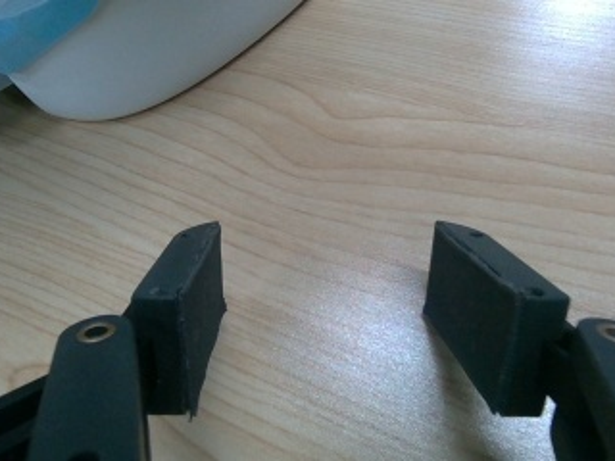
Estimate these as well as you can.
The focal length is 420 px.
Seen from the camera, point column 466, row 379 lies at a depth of 10 cm.
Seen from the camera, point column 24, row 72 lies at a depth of 14 cm.
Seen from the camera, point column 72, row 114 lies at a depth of 16 cm.
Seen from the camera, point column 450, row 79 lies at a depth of 15 cm.
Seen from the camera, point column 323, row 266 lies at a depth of 12 cm.
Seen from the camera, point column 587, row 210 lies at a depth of 12 cm.
